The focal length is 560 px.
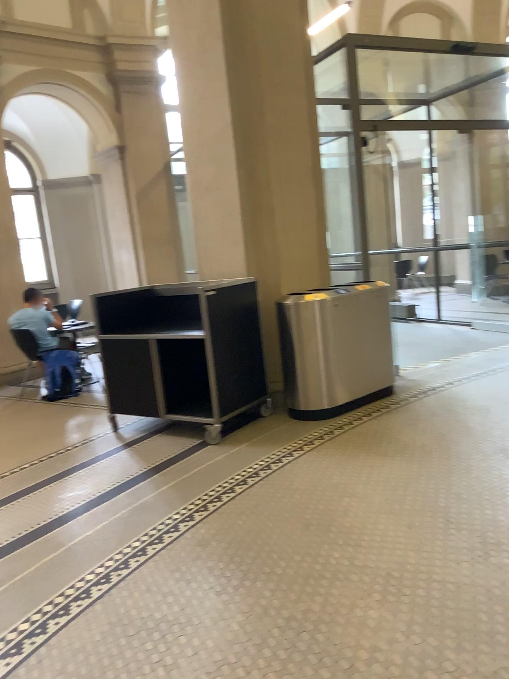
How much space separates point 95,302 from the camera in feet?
15.8

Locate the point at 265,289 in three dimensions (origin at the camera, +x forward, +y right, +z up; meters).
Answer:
(4.96, 0.08, 0.42)

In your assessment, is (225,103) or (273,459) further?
(225,103)

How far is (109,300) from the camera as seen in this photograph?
4.79 meters

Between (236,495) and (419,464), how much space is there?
1140 mm

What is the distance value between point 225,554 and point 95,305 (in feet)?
9.19

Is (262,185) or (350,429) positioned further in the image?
(262,185)

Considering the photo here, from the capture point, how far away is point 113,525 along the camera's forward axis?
309cm

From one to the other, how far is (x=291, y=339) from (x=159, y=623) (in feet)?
8.61

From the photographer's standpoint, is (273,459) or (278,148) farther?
(278,148)

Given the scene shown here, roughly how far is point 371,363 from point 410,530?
2194 mm

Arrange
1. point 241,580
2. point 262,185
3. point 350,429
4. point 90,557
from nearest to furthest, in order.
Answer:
point 241,580 < point 90,557 < point 350,429 < point 262,185

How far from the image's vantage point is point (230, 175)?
15.7 ft

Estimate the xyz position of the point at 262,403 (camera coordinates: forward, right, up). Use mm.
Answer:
(4852, 60, -564)

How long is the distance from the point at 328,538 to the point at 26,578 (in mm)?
1427

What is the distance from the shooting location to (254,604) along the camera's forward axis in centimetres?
227

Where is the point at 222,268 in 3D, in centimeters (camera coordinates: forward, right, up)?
(493, -29, 61)

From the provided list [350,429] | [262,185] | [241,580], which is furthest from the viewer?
[262,185]

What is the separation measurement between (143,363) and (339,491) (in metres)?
2.36

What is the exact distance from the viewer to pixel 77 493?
3.56 m

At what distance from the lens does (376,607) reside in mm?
2180

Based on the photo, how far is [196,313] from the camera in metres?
4.34

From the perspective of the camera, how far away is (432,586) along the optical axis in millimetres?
2270
